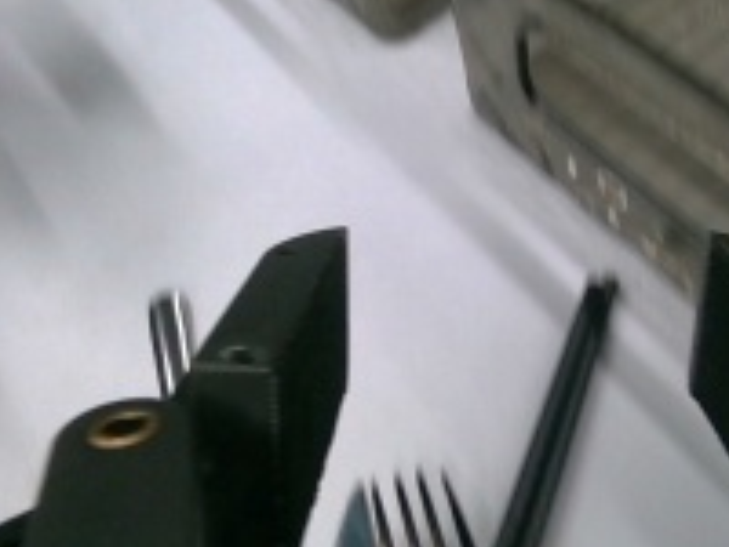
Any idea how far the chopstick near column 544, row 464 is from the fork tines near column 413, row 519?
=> about 0.034 m
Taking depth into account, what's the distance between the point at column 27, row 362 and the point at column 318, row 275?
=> about 0.179 m
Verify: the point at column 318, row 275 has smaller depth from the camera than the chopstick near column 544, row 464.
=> yep
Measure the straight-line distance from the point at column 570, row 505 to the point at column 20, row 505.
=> about 0.143 m
